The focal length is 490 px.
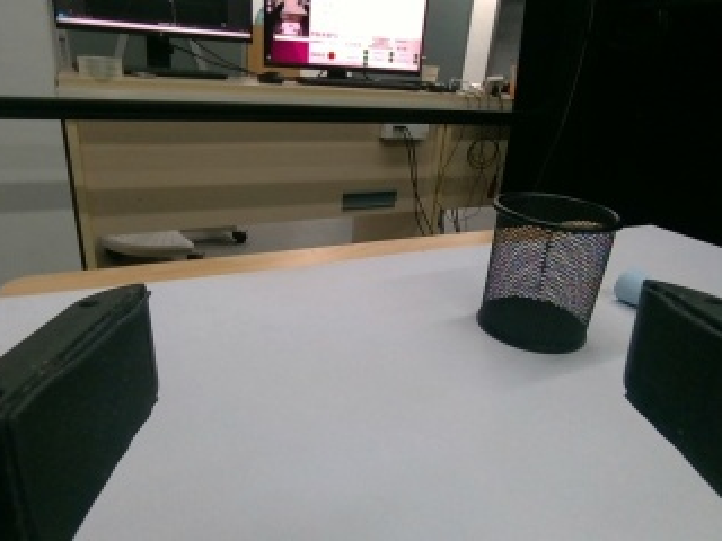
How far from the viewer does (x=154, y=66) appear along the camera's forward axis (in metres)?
1.659

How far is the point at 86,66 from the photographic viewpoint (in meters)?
1.186

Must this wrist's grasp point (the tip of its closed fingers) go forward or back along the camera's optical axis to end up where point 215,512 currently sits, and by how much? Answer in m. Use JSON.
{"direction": "forward", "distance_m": 0.096}

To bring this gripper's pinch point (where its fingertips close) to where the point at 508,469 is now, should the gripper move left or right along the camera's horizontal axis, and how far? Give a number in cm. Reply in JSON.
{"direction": "right", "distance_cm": 7.0}

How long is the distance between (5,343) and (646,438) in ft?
1.317

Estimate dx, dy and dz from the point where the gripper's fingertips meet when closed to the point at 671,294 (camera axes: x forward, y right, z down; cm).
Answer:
(-3.0, 4.7, -0.3)

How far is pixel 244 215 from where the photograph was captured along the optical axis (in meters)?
1.534

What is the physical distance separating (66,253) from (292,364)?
4.058 feet

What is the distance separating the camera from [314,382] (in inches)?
12.03

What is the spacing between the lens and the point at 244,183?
1.491m

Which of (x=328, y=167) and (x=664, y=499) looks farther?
(x=328, y=167)

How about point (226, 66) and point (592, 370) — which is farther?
point (226, 66)

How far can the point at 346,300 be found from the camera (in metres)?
0.419

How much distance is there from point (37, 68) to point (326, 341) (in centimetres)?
119.1

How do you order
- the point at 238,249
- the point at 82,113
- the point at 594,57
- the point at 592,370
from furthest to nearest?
the point at 238,249, the point at 594,57, the point at 82,113, the point at 592,370

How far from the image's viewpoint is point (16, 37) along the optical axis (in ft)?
3.544

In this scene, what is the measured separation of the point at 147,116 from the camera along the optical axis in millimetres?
1002

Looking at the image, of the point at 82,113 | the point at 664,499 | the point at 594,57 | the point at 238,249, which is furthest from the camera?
the point at 238,249

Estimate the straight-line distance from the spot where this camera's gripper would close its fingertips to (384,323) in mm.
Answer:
276

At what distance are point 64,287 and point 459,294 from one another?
14.41 inches

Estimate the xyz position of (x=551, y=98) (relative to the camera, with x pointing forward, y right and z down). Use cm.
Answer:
(149.8, 57.3, -52.1)

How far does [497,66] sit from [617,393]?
19.018 ft

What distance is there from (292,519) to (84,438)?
0.168m

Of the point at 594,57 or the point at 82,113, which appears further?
the point at 594,57

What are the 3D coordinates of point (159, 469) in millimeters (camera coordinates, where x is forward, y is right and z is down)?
(228, -97, 95)

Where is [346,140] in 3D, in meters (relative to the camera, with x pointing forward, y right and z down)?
(1.579, -0.050, -0.418)

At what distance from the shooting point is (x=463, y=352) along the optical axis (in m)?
0.354
